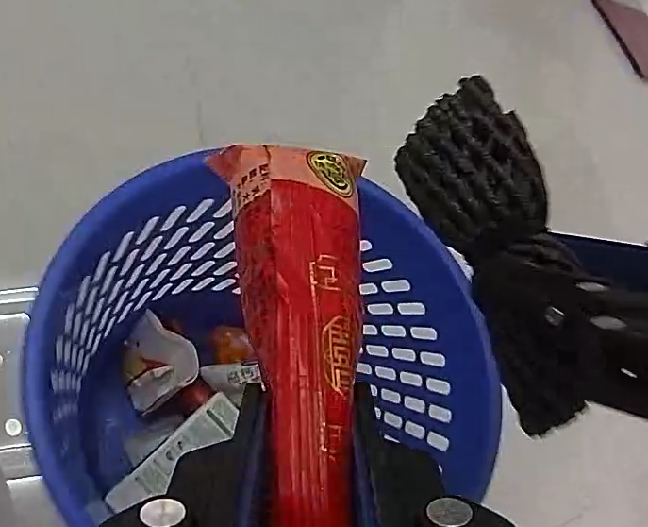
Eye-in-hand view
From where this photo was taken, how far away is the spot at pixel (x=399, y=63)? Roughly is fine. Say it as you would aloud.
Thirty-one inches
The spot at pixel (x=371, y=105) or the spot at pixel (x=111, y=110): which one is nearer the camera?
The spot at pixel (x=111, y=110)
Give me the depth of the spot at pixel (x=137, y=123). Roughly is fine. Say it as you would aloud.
Twenty-three inches
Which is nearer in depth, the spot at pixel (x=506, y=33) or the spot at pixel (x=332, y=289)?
The spot at pixel (x=332, y=289)
